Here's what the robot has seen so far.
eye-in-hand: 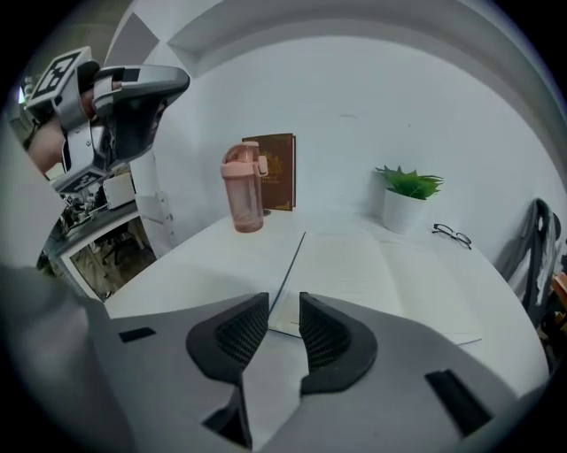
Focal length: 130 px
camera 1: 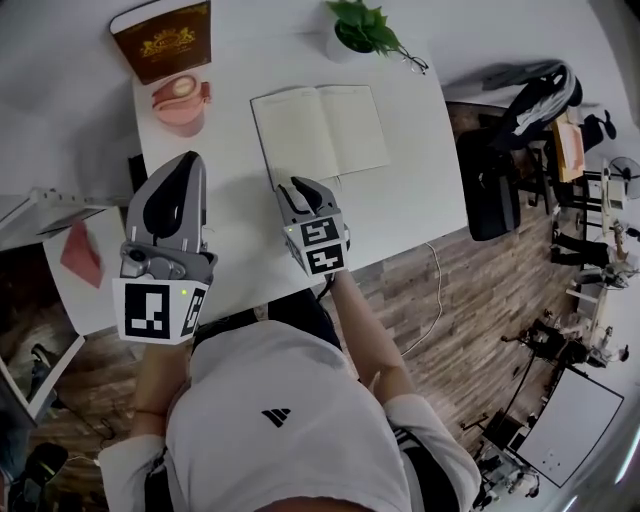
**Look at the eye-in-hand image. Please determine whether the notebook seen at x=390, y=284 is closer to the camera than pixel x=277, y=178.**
Yep

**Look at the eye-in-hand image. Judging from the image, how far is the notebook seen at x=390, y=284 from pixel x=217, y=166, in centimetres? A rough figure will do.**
61 centimetres

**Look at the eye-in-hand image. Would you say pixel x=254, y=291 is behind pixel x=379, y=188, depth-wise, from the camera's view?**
Nope

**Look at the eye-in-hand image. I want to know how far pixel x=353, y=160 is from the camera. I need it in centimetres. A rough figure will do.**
32 centimetres

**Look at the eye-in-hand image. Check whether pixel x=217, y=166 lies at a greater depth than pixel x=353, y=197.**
Yep

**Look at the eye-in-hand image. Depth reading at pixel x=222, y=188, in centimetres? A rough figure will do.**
49 centimetres

